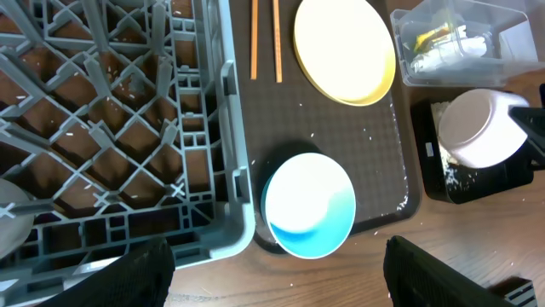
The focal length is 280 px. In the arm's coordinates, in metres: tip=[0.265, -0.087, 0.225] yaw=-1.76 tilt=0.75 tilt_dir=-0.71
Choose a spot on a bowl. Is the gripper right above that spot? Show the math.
Bowl: at (309, 195)
Where the gripper would land: (185, 219)
Offset right in the picture ≈ 0.155 m
Offset up in the picture ≈ 0.028 m
Picture right, in the arm's axes = (cos(yaw), sin(yaw)) = (cos(-1.76), sin(-1.76)) = (-0.188, -0.982)
Picture up, in the arm's axes = (-sin(yaw), cos(yaw)) = (0.982, -0.188)
Move = offset right · picture right + offset up · picture up = 0.155 · (-0.188, -0.982) + 0.028 · (0.982, -0.188) = (-0.002, -0.157) m
Target = tip + move = (0.265, -0.087) + (-0.002, -0.157) = (0.263, -0.244) m
Length of the move = √((-0.002)² + (-0.157)²) = 0.157 m
Lined up (within 0.02 m)? 0.157 ≥ 0.02, so no
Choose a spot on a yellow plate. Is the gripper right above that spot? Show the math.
Yellow plate: at (345, 54)
Where the gripper would land: (185, 219)
Offset right in the picture ≈ 0.220 m
Offset up in the picture ≈ 0.244 m
Picture right, in the arm's axes = (cos(yaw), sin(yaw)) = (cos(-1.76), sin(-1.76)) = (-0.188, -0.982)
Picture up, in the arm's axes = (-sin(yaw), cos(yaw)) = (0.982, -0.188)
Move = offset right · picture right + offset up · picture up = 0.220 · (-0.188, -0.982) + 0.244 · (0.982, -0.188) = (0.198, -0.262) m
Target = tip + move = (0.265, -0.087) + (0.198, -0.262) = (0.463, -0.349) m
Length of the move = √(0.198² + (-0.262)²) = 0.328 m
Lined up (within 0.02 m)? 0.328 ≥ 0.02, so no
